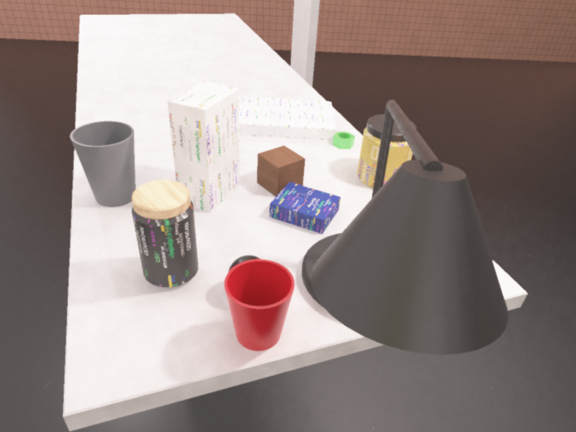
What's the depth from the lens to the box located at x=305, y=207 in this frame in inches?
26.6
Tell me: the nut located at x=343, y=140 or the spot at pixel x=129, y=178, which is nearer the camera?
spot at pixel x=129, y=178
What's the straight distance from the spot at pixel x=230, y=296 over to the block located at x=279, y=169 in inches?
12.2
